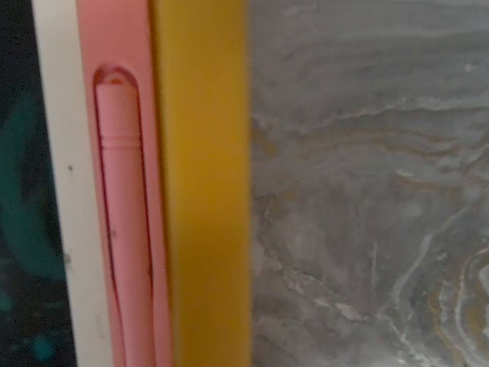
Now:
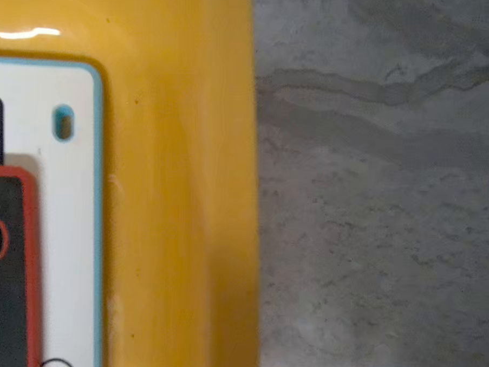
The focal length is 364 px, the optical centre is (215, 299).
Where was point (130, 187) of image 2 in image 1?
out of view
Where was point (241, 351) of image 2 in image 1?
moved
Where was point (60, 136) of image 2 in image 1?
out of view
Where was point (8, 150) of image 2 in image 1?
out of view
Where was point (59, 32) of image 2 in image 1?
out of view
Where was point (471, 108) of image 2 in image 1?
out of view
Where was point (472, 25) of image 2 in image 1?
out of view
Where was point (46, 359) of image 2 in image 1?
out of view
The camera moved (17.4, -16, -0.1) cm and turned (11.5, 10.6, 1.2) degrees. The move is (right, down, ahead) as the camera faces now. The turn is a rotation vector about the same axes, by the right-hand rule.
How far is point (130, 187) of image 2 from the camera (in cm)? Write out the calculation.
In image 1: out of view, so can't triangulate
Depth by eye: about 11.5 cm
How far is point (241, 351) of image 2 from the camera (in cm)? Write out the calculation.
In image 1: it moved, so can't triangulate
Depth by eye: about 5.5 cm
